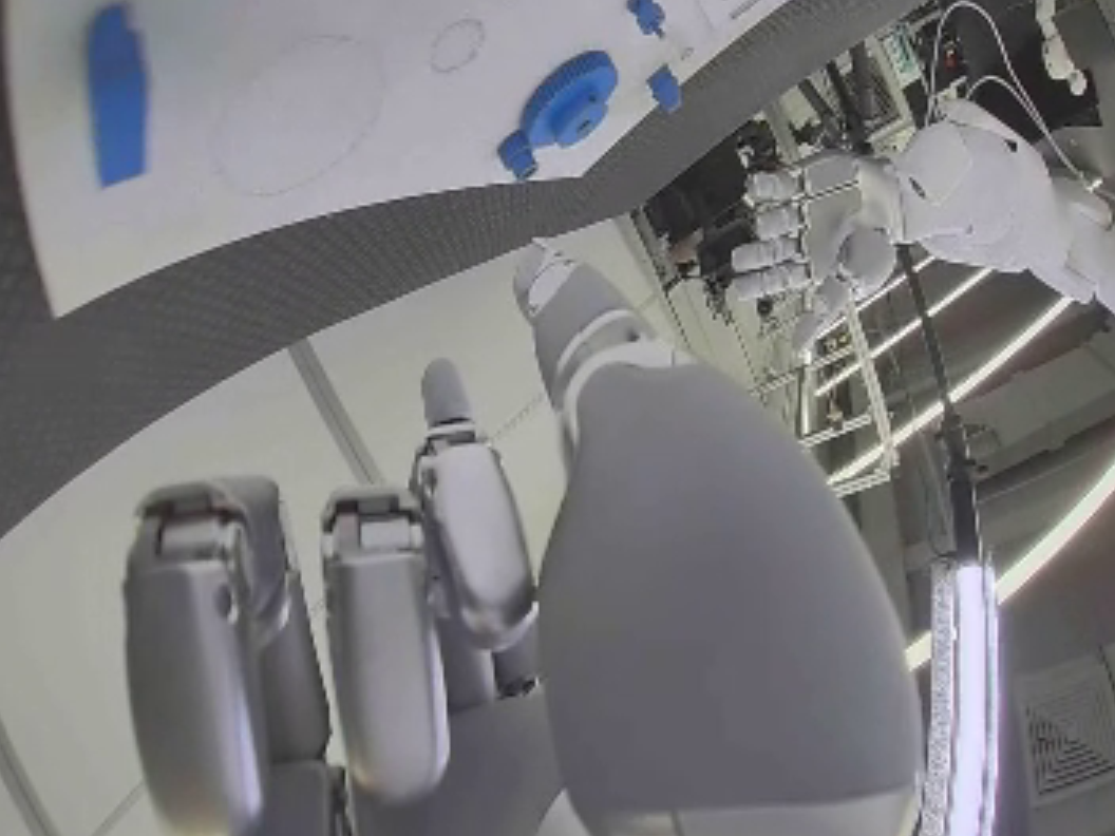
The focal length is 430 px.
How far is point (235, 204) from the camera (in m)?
0.13
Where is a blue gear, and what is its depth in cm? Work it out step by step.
Position in the image: (568, 106)
Opposite edges: (529, 143), (610, 62)
Size in pixels = sqrt((610 - 529)^2 + (143 - 62)^2) = 115 px
Actual size: about 5.9 cm
Distance from the camera = focal length * actual size / size in pixels = 430 * 5.9 / 115 = 22.1 cm
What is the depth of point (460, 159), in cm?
23.0
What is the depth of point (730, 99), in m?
0.43
